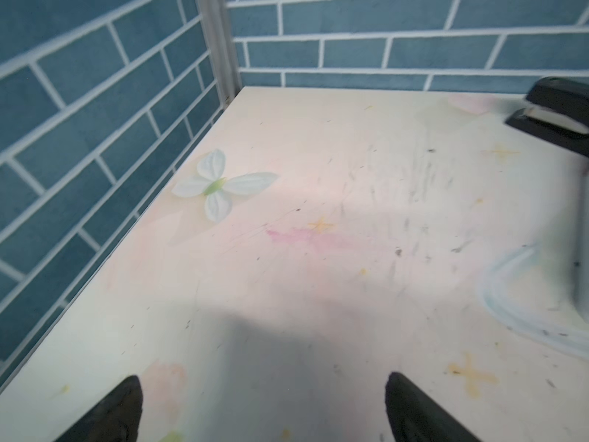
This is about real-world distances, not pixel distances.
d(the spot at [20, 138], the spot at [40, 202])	5.3 centimeters
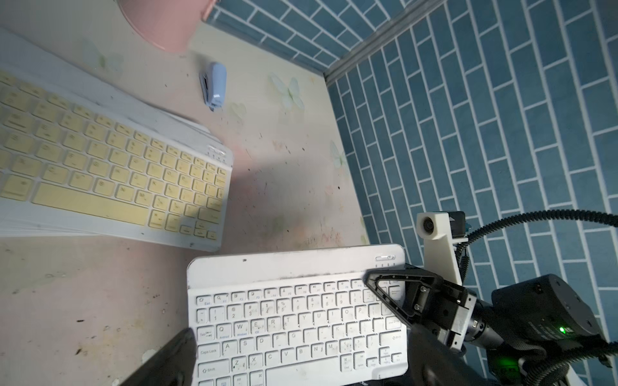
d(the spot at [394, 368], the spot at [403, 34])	73.5 centimeters
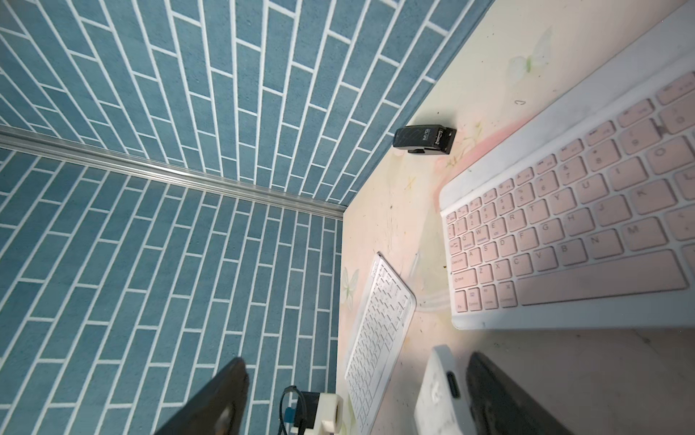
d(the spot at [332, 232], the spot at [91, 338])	54.4 centimeters
